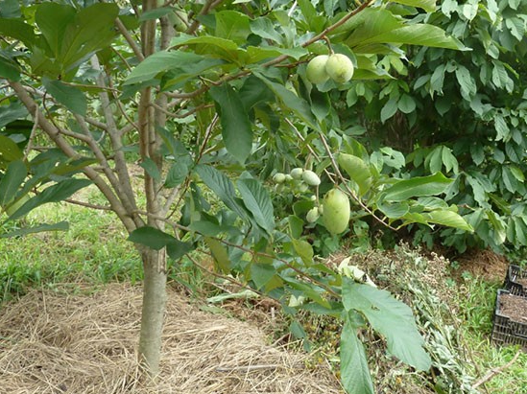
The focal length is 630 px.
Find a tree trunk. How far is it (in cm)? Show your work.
Position in the image: (152, 312)
Endpoints: (149, 382), (155, 250)
Apparent span = √((155 − 149)² + (382 − 250)²) = 132 px
True span ≈ 37.5 cm
Depth = focal length × true span ÷ apparent span = 630 × 37.5 ÷ 132 = 179.0 cm
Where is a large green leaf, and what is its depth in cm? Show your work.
Position in the image: (417, 36)
Endpoints: (357, 43), (467, 48)
Apparent span = √((467 − 357)² + (48 − 43)²) = 110 px
True span ≈ 20.1 cm
Depth = focal length × true span ÷ apparent span = 630 × 20.1 ÷ 110 = 115.1 cm
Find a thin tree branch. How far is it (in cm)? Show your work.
Position in the image: (74, 154)
Endpoints: (9, 81), (135, 227)
Apparent span = √((135 − 9)² + (227 − 81)²) = 193 px
True span ≈ 47.3 cm
Depth = focal length × true span ÷ apparent span = 630 × 47.3 ÷ 193 = 154.4 cm
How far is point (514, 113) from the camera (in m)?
3.194
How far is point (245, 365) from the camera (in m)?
2.153
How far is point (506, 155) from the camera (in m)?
3.430
